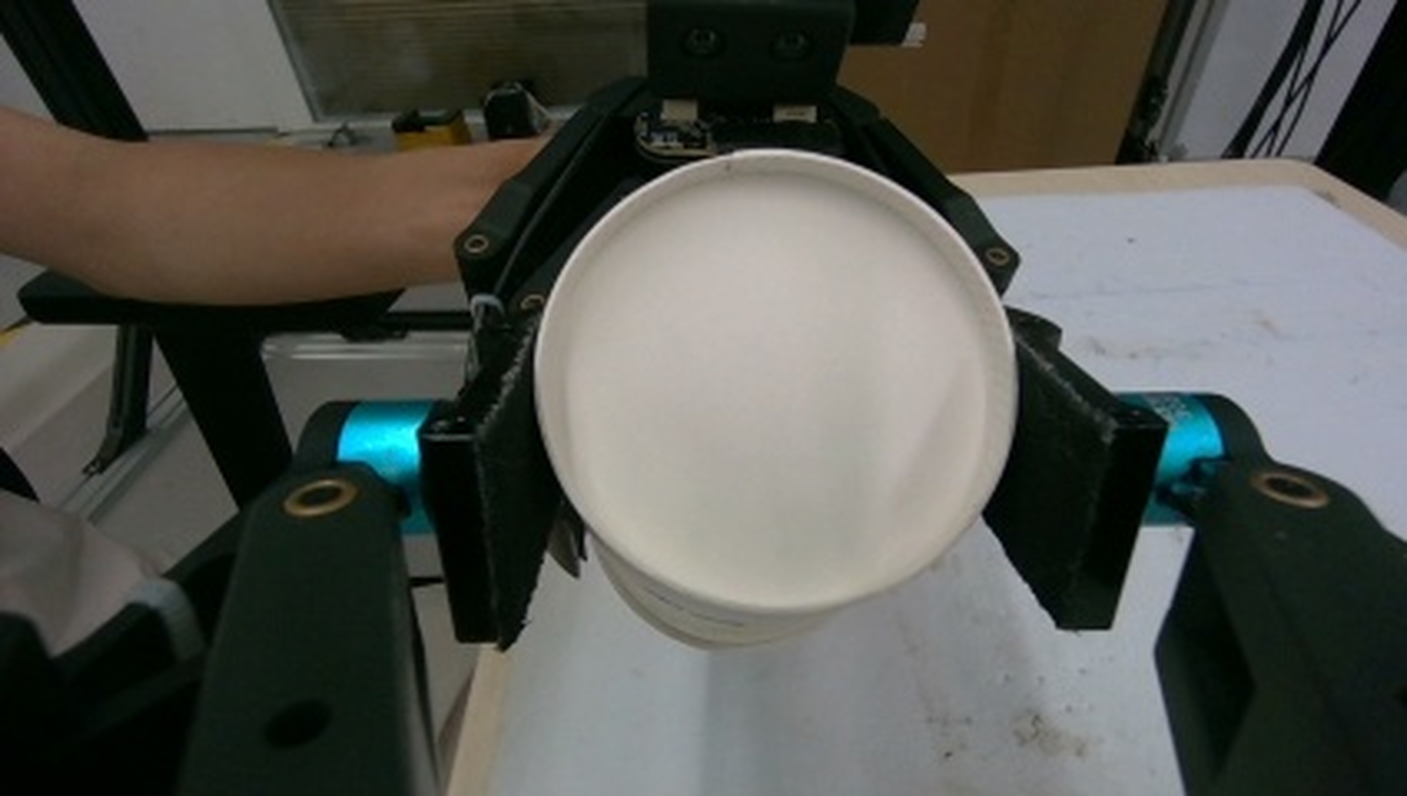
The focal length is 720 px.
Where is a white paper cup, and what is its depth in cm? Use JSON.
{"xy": [778, 363], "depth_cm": 9.3}
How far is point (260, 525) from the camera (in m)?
0.07
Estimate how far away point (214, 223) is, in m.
0.34
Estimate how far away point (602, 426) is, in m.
0.09
